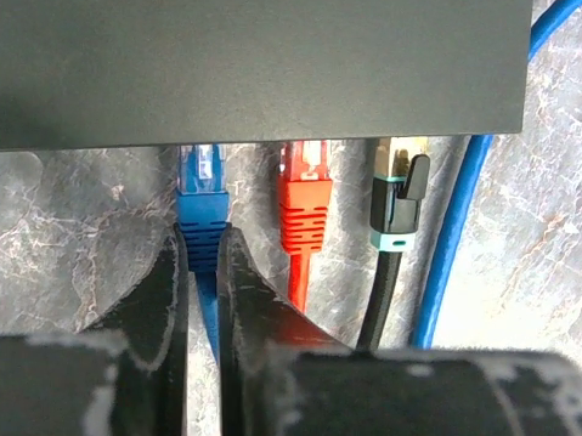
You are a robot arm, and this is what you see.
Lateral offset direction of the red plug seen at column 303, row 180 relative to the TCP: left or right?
Right
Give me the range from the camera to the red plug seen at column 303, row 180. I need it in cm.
14.3 cm
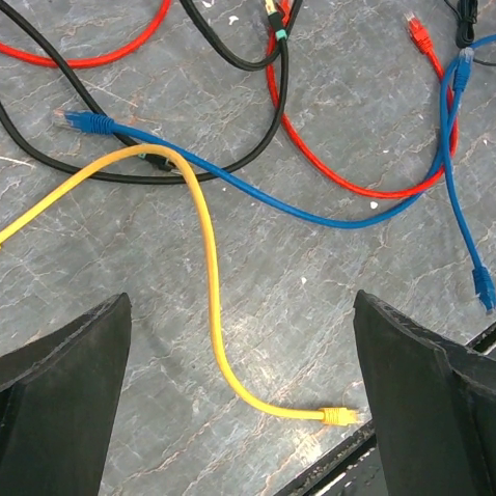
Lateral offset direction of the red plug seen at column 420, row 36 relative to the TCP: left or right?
Right
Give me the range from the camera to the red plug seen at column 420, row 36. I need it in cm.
44.0 cm
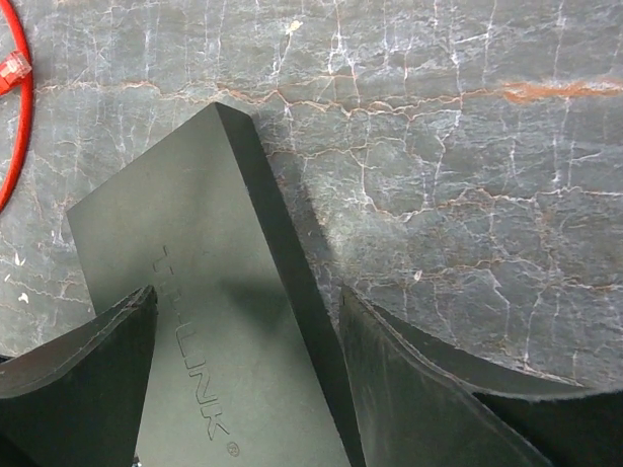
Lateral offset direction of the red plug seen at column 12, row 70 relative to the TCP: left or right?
Left
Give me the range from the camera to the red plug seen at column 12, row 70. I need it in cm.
24.6 cm
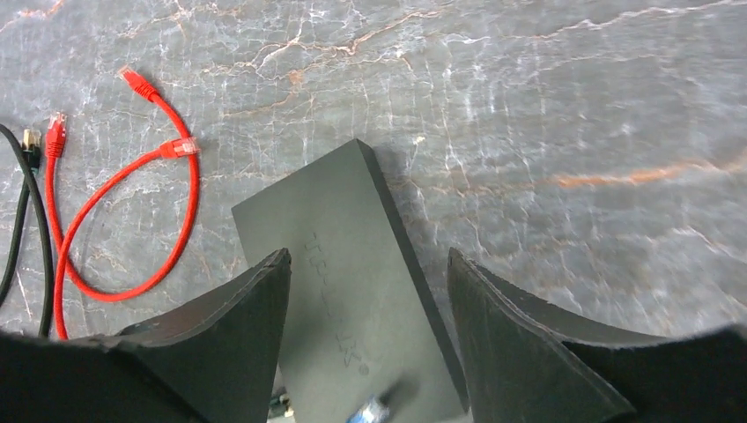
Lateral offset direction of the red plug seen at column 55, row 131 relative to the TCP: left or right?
Left
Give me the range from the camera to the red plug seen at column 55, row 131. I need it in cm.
36.2 cm
